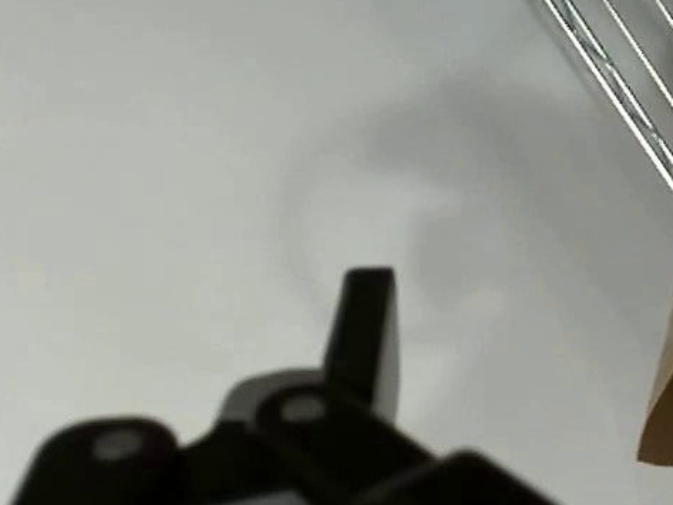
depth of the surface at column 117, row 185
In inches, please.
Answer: 22.4
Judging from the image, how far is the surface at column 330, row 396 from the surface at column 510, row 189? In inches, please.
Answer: 26.9
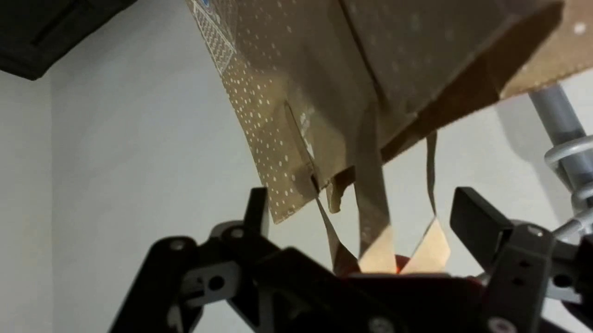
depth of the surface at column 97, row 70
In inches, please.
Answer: 42.2
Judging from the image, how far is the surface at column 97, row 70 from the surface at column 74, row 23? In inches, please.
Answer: 8.1
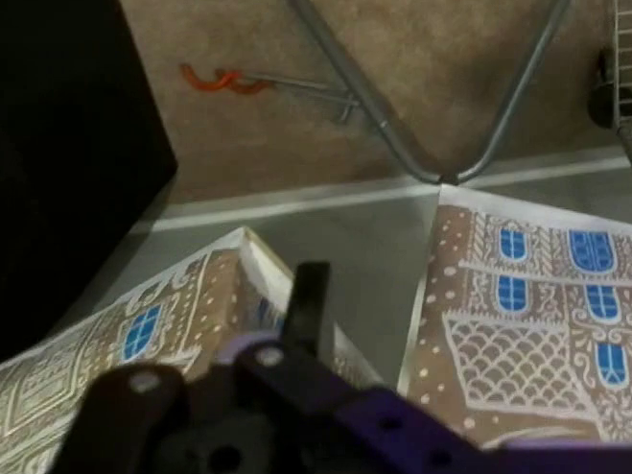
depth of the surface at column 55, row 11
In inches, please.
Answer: 47.3
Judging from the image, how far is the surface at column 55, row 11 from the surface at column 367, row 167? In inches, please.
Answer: 26.1
